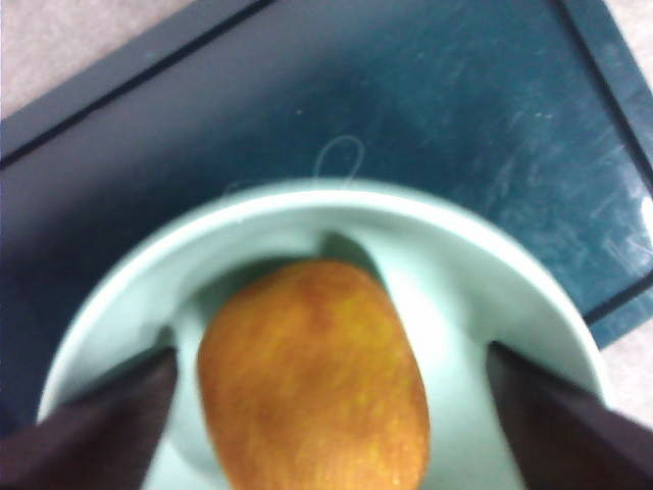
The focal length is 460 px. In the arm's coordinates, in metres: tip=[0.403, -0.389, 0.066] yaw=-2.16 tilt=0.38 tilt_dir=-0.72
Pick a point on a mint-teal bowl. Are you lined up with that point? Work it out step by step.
Mint-teal bowl: at (337, 199)
Spot straight below the gripper: (337, 357)
Error right in the image ≈ 0.001 m
Error up in the image ≈ 0.042 m
Image right, in the arm's axes = (cos(yaw), sin(yaw)) = (cos(-2.16), sin(-2.16)) = (-0.556, -0.831)
Image up, in the arm's axes = (-sin(yaw), cos(yaw)) = (0.831, -0.556)
Move = error right × image right + error up × image up = 0.001 × (-0.556, -0.831) + 0.042 × (0.831, -0.556) = (0.034, -0.024) m
New position = tip + move = (0.403, -0.389) + (0.034, -0.024) = (0.437, -0.413) m
Distance to move = √(0.034² + (-0.024)²) = 0.042 m
Lined up (within 0.02 m)? 0.042 ≥ 0.02, so no
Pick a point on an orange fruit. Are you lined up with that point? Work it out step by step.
Orange fruit: at (311, 379)
Spot straight below the gripper: (337, 357)
Error right in the image ≈ -0.007 m
Error up in the image ≈ 0.000 m
Image right, in the arm's axes = (cos(yaw), sin(yaw)) = (cos(-2.16), sin(-2.16)) = (-0.556, -0.831)
Image up, in the arm's axes = (-sin(yaw), cos(yaw)) = (0.831, -0.556)
Move = error right × image right + error up × image up = -0.007 × (-0.556, -0.831) + 0.000 × (0.831, -0.556) = (0.004, 0.006) m
New position = tip + move = (0.403, -0.389) + (0.004, 0.006) = (0.407, -0.383) m
Distance to move = √(0.004² + 0.006²) = 0.007 m
Lined up (within 0.02 m)? 0.007 < 0.02, so yes
